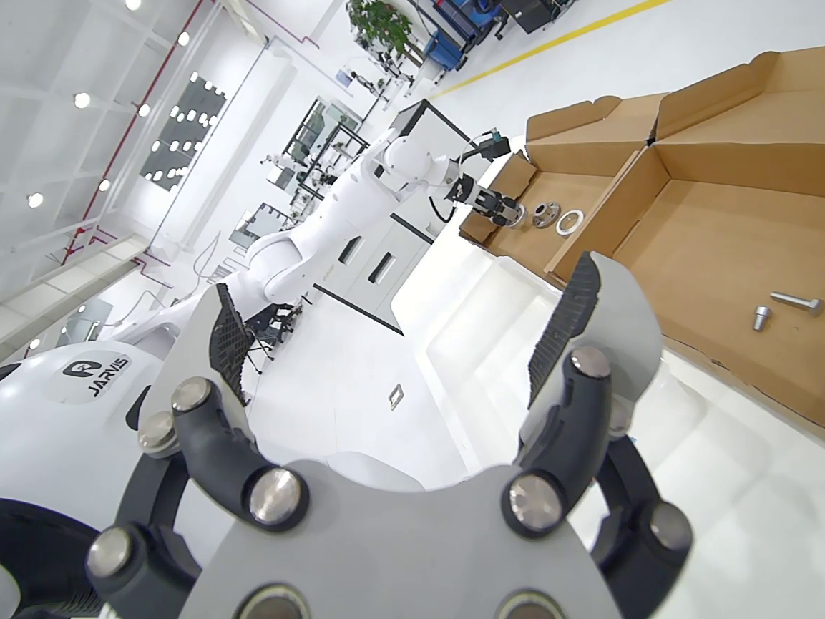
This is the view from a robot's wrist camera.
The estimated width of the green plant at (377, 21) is 58cm.
